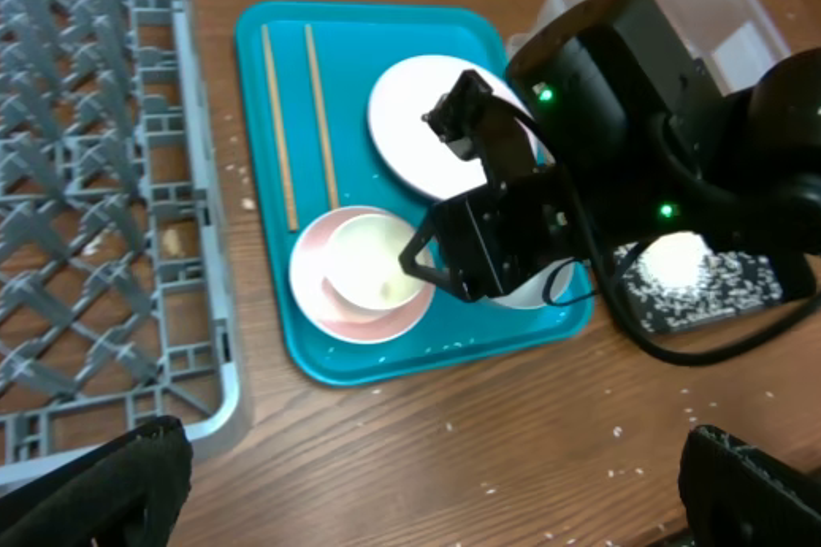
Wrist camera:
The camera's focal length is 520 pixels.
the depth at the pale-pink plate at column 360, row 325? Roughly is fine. In this image, the depth of the pale-pink plate at column 360, row 325 is roughly 0.41m.
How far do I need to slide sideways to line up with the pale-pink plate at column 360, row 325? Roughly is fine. Lining my fingers up with the pale-pink plate at column 360, row 325 takes a sideways move of 0.06m to the left.
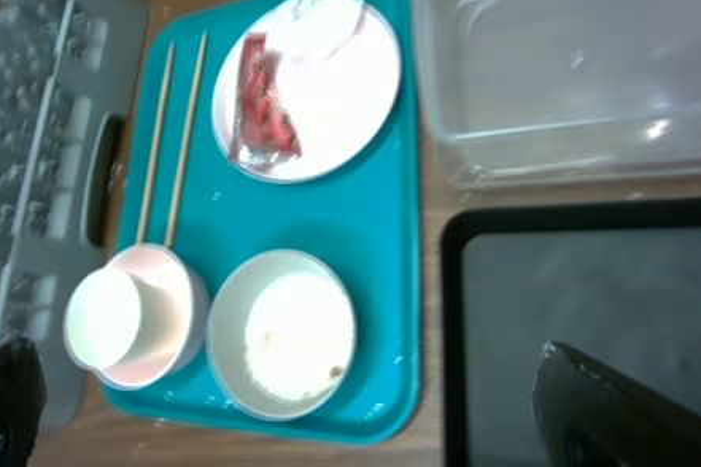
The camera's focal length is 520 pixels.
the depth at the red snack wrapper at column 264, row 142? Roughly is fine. In this image, the depth of the red snack wrapper at column 264, row 142 is roughly 0.48m.
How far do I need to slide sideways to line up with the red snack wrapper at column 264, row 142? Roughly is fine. Lining my fingers up with the red snack wrapper at column 264, row 142 takes a sideways move of 0.02m to the left.
